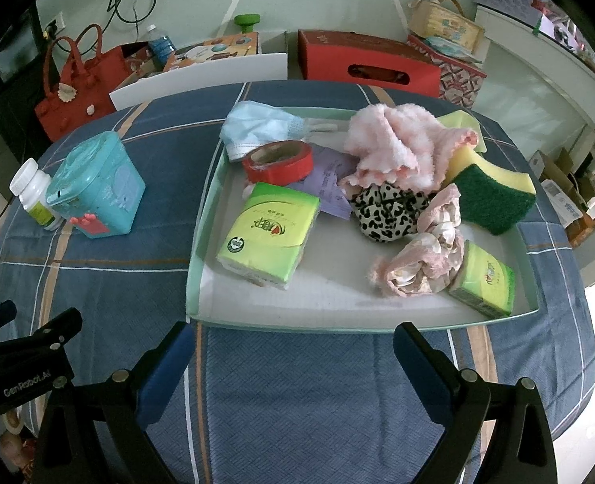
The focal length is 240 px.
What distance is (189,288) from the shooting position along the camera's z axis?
0.470ft

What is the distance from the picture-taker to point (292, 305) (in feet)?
0.552

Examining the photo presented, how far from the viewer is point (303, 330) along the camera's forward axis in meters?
0.137

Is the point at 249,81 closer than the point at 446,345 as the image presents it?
No

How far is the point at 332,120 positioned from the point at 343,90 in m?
0.148

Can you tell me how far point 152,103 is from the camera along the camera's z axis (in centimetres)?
34.9

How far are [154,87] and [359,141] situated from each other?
463mm

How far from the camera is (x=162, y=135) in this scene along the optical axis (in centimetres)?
28.1

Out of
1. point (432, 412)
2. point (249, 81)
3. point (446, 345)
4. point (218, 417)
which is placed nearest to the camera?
point (432, 412)

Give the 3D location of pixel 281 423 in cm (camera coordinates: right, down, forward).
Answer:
(-1.0, 11.7, 12.6)

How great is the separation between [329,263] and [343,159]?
0.300 feet

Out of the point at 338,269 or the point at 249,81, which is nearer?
the point at 338,269

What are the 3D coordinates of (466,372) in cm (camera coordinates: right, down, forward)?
(5.9, 4.3, 6.0)

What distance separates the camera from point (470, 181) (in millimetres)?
155

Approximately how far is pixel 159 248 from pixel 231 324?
0.356ft

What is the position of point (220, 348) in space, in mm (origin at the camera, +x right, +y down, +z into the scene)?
(-54, 74, 152)

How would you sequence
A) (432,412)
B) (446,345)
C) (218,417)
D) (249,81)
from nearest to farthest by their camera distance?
1. (432,412)
2. (218,417)
3. (446,345)
4. (249,81)

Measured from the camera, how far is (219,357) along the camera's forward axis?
5.86 inches

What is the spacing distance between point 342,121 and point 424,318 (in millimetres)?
225

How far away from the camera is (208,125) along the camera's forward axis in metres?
0.285

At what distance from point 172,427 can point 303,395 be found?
0.323 feet

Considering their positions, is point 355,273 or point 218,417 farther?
point 355,273

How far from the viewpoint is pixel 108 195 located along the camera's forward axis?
16.4 cm
